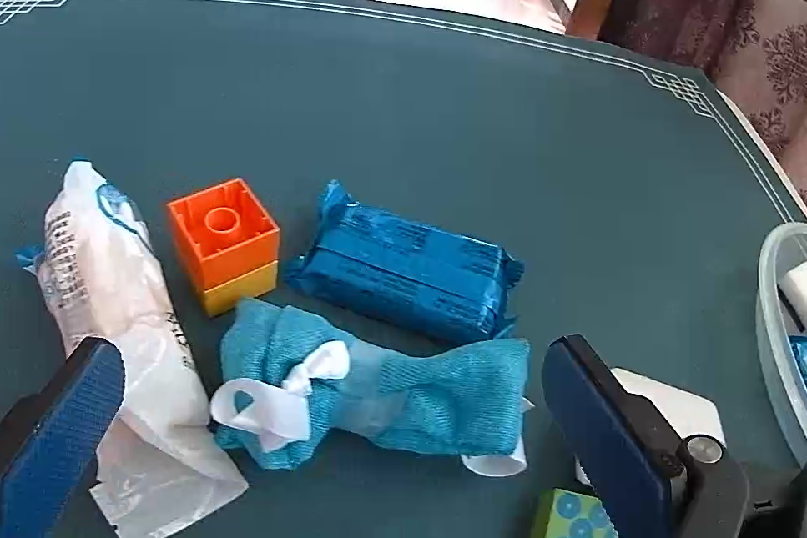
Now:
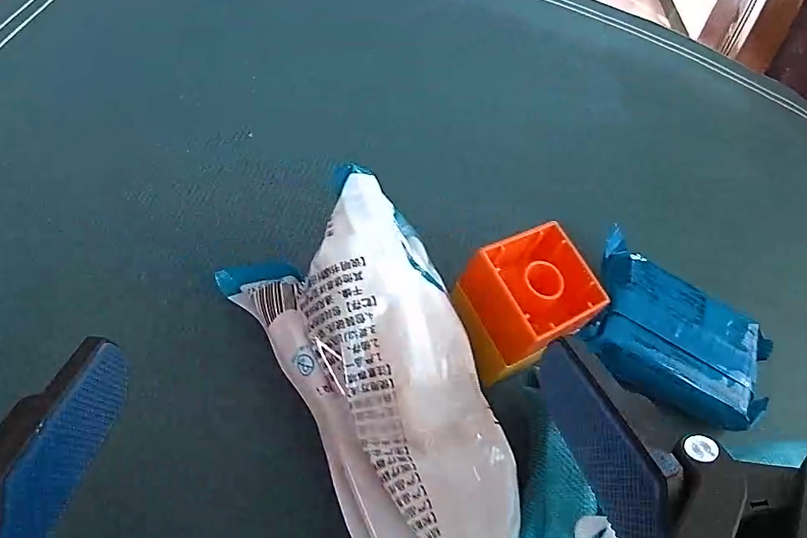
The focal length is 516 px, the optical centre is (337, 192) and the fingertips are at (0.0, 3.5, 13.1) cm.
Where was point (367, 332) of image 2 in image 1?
[70, 259]
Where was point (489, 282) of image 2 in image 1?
[176, 226]
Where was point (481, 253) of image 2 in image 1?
[170, 206]
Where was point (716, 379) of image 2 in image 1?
[440, 297]
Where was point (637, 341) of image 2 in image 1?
[344, 270]
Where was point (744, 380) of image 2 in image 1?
[479, 298]
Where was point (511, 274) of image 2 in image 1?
[195, 219]
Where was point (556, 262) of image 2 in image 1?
[234, 206]
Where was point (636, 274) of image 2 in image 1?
[349, 216]
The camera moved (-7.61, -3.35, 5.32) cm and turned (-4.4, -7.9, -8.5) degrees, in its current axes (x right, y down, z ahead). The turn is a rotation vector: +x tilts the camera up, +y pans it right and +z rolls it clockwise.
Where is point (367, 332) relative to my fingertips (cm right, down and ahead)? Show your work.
Match in image 1: (70, 259)
Lens distortion: too large to triangulate
Depth ~ 11.5 cm
Right of the camera = (x - centre x) * depth / focal length = (367 - 337) * 11.5 / 516 = 0.7 cm
Down from the camera = (y - centre y) * depth / focal length = (332 - 192) * 11.5 / 516 = 3.1 cm
From the fingertips = (right, down, depth) - fingertips = (0.7, 3.1, 11.5) - (0.0, 3.5, 13.1) = (0.7, -0.4, -1.6) cm
Between the fingers? yes
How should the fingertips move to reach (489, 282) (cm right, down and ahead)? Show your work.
Match in image 1: (176, 226)
Lens distortion: small
Corrected for the turn = (176, 226) rotated by (4.4, 7.9, 8.5) degrees = (251, 168)
Disparity in x = 251 - 489 = -238 px
Pixels from centre = 251 - 337 = -86 px
Depth = (focal length * move right - pixels from centre * move ahead) / disparity = (516 * (-7.61) - (-86) * 5.32) / (-238) = (-3926.76 - (-457.52)) / (-238) = -3469.24 / (-238) = 14.6 cm
Right of the camera ~ 4.5 cm
Down from the camera ~ 2.7 cm
From the fingertips = (right, down, depth) - fingertips = (4.5, 2.7, 14.6) - (0.0, 3.5, 13.1) = (4.5, -0.8, 1.5) cm
Between the fingers? no
